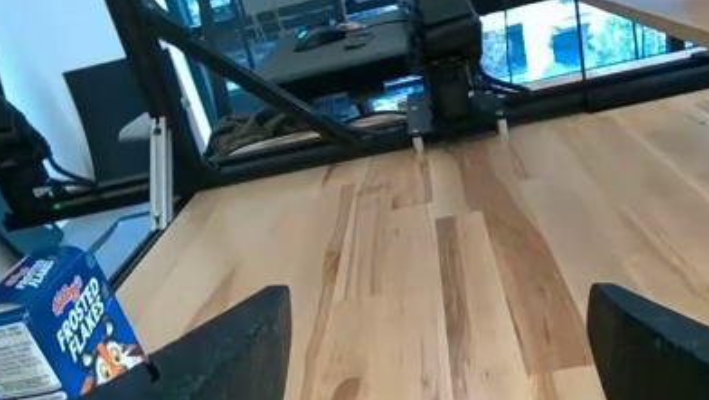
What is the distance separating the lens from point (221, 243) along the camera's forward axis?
0.629 meters

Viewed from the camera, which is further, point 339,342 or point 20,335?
point 339,342

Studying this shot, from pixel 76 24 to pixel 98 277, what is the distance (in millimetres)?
3675

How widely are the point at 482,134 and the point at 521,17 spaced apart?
45.2cm

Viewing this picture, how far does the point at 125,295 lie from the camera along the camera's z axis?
1.874 feet

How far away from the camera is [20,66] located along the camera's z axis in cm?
342.5

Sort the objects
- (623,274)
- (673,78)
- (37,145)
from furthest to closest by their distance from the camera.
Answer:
1. (37,145)
2. (673,78)
3. (623,274)

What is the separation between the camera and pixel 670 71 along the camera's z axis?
0.716 meters

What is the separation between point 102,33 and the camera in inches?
140.35

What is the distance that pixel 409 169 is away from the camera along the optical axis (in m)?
0.688

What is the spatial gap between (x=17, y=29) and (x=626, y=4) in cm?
384.3

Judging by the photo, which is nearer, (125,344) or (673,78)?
(125,344)

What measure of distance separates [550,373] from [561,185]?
262 mm

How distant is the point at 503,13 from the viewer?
42.35 inches

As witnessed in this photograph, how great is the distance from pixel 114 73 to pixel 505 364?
11.955ft

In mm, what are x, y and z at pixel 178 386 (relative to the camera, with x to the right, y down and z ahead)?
(-20, 22, 69)

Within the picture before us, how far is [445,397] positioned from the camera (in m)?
0.338

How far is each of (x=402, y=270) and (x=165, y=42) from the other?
0.461m

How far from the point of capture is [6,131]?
784mm

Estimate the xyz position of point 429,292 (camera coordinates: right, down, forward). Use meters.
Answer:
(0.058, 0.070, 0.444)

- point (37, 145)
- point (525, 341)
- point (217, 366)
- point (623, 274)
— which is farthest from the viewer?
point (37, 145)

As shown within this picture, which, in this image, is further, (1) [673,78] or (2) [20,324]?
(1) [673,78]

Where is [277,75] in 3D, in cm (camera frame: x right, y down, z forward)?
(-14.4, -23.8, 113.4)
